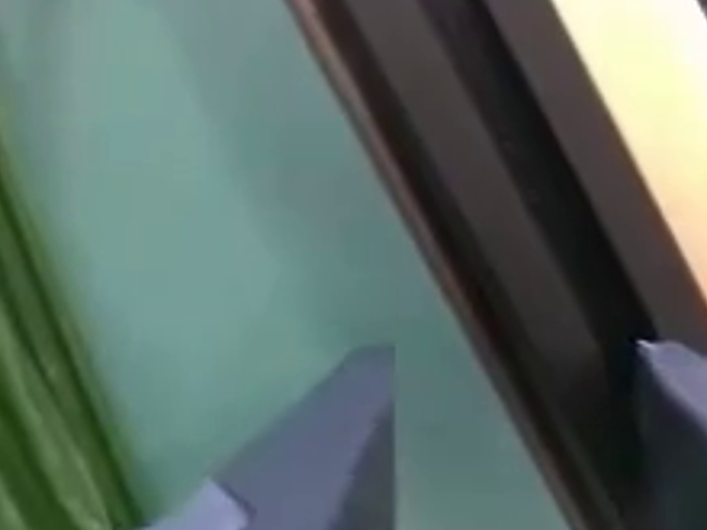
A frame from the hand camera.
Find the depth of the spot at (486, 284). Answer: It's about 10.7 centimeters away.
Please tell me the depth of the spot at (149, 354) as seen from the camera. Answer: Estimated at 11.1 centimeters.
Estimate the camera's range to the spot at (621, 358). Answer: Maybe 10.5 centimeters.
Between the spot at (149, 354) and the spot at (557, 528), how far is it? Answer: About 4.7 centimeters apart.
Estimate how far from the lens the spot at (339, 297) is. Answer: I'd estimate 11.3 centimeters.
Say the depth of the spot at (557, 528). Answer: About 11.3 centimeters from the camera.
